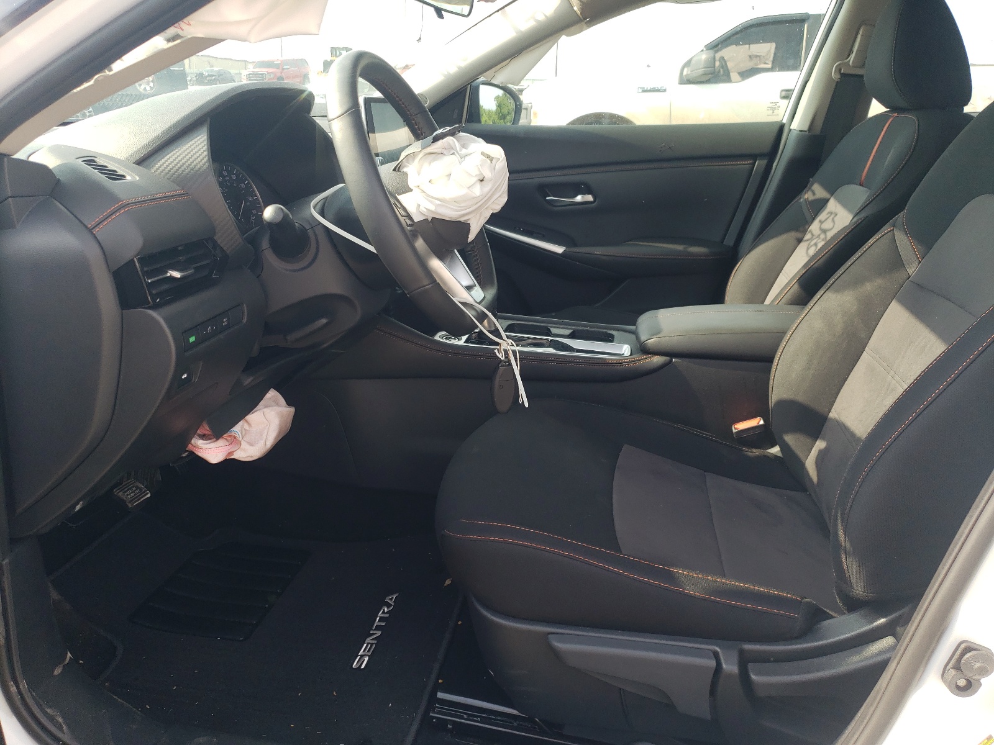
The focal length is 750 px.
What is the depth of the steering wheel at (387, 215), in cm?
93.8
